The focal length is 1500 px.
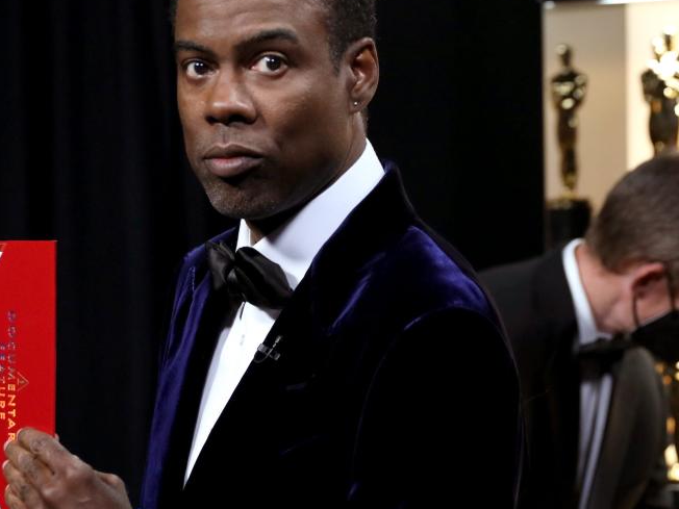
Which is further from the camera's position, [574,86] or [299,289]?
[574,86]

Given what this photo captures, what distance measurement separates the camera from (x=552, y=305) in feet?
8.30

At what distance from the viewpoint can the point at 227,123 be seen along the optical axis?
48.0 inches

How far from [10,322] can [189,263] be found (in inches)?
12.1

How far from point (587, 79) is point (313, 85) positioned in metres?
1.67

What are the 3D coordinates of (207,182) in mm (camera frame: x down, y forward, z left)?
(-60, 1251, 110)

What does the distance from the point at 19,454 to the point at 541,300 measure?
1486mm

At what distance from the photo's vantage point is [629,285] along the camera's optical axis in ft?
8.36

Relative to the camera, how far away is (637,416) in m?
2.68

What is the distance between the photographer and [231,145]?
1.22 metres

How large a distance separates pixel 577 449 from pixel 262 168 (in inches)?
57.2

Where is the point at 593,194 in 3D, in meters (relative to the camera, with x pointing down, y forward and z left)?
(-0.11, 2.85, -0.48)

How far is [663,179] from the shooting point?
2.49m

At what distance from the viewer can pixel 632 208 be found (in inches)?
98.1

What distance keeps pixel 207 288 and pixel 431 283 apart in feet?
0.95

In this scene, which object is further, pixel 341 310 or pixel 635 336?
pixel 635 336

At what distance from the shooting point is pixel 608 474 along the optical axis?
102 inches

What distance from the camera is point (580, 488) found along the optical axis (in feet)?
8.47

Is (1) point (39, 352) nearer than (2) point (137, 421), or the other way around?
(1) point (39, 352)

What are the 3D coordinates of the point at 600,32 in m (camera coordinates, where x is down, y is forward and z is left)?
(-0.41, 2.80, -0.48)

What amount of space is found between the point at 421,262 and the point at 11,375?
35 cm
